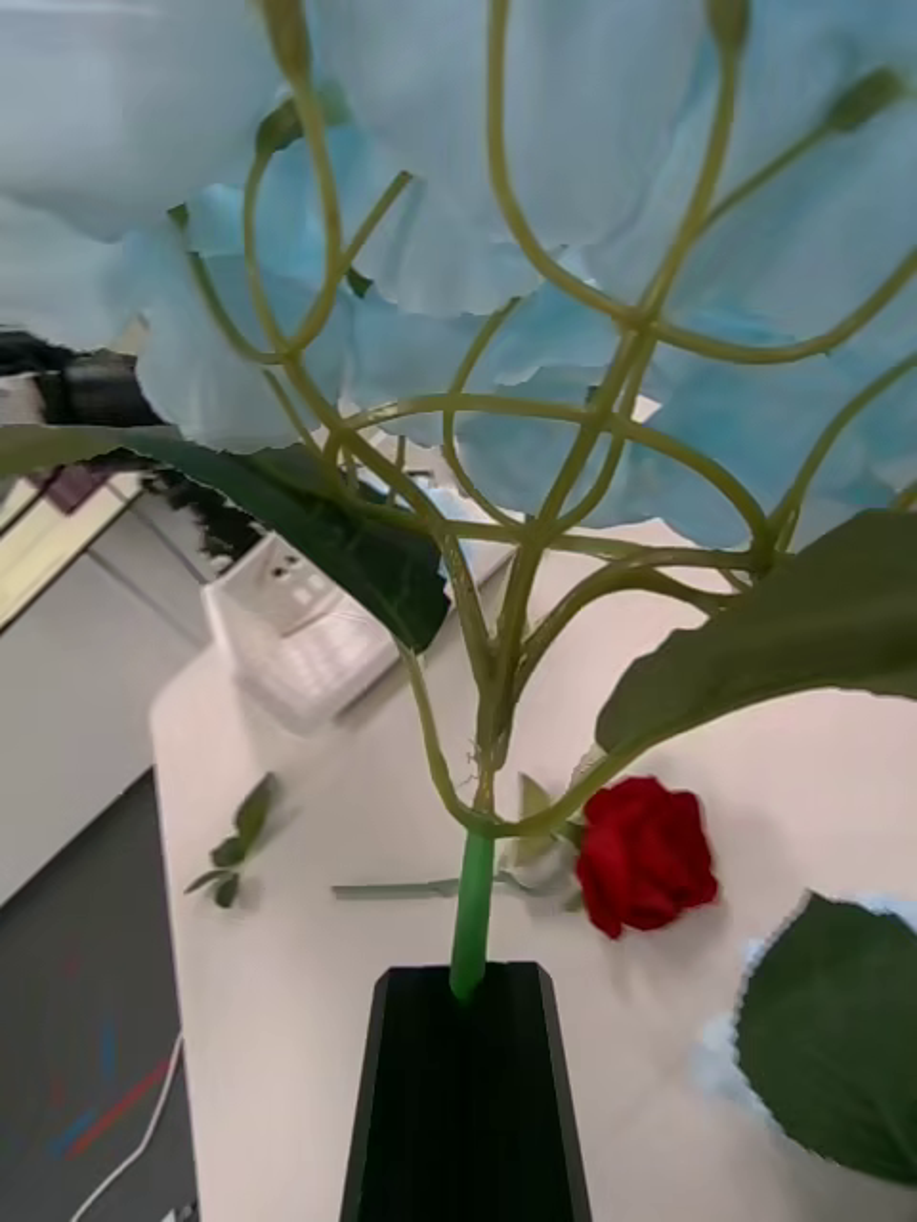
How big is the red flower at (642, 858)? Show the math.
Actual size ≈ 8.2 cm
Opposite edges: (623, 780), (660, 928)
Apparent size = sqrt((660 - 623)^2 + (928 - 780)^2) = 153 px
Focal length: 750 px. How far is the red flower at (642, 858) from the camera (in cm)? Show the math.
Depth = focal length * actual size / apparent size = 750 * 8.2 / 153 = 40.2 cm
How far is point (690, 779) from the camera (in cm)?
47.4
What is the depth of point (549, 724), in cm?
58.2
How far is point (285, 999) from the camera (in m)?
0.553
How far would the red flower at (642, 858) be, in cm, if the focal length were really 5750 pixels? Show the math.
Depth = focal length * actual size / apparent size = 5750 * 8.2 / 153 = 308.2 cm
